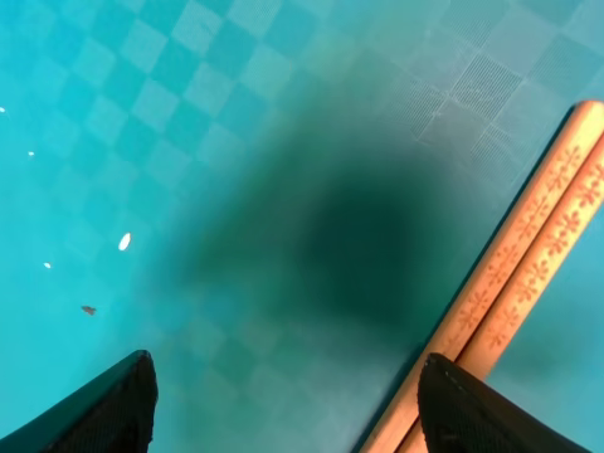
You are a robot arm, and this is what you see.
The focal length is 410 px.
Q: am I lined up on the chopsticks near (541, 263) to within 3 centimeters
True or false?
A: False.
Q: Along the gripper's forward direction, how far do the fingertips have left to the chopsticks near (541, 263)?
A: 0.6 inches.
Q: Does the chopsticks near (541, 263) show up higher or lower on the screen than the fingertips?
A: Higher.
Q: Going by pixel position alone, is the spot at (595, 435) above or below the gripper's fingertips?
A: Below.
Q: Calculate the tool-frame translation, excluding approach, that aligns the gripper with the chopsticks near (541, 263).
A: Right 2.5 inches, up 0.8 inches.
